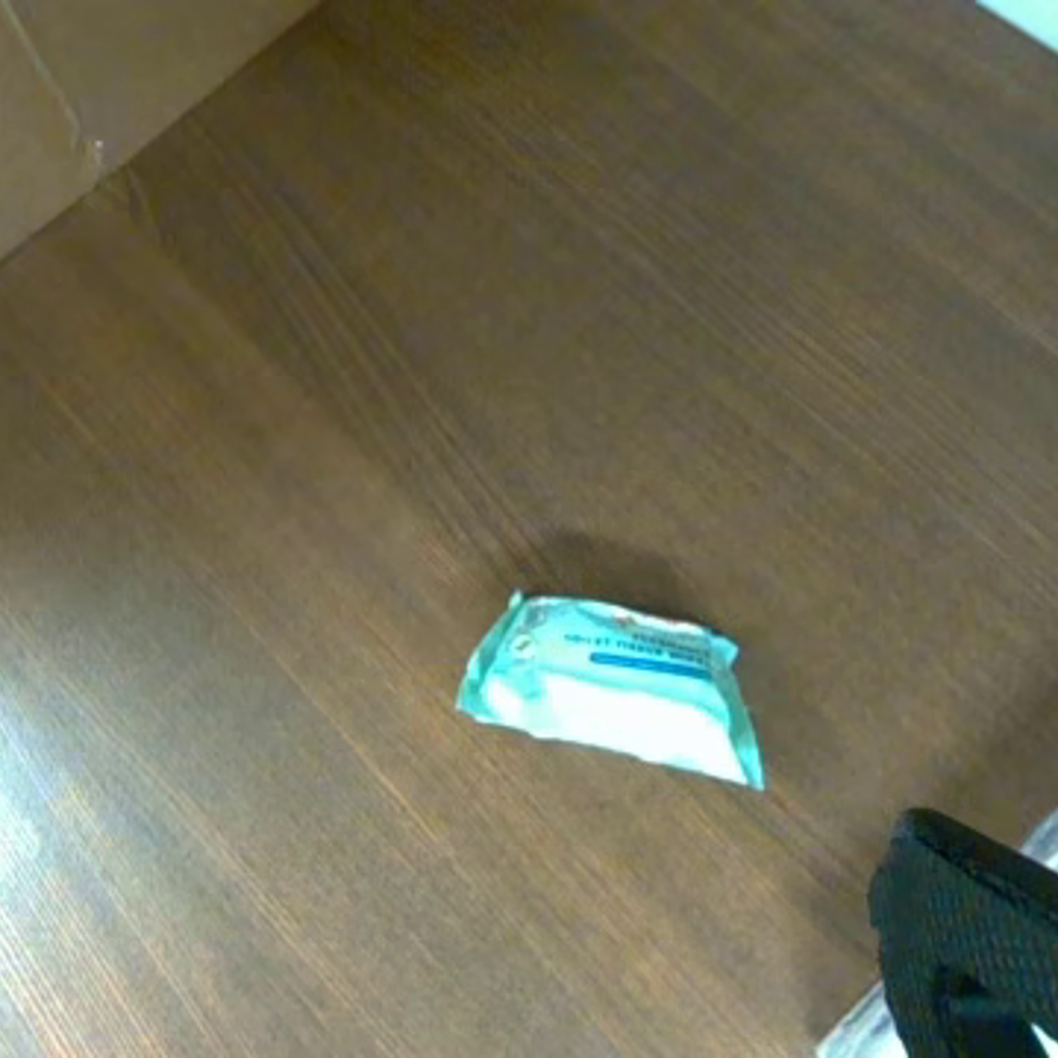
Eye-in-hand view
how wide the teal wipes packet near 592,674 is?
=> 59 millimetres
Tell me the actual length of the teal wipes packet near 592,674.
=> 112 millimetres
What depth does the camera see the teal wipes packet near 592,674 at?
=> 391 millimetres
